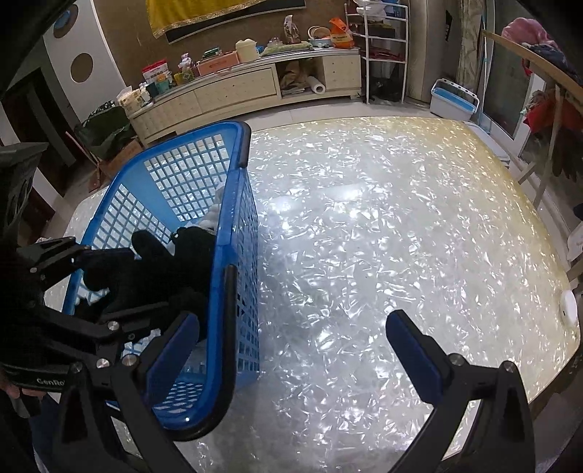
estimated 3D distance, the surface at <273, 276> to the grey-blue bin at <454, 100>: 175 centimetres
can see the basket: yes
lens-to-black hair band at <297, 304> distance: black hair band not visible
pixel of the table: <401, 237>
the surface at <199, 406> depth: 7 centimetres
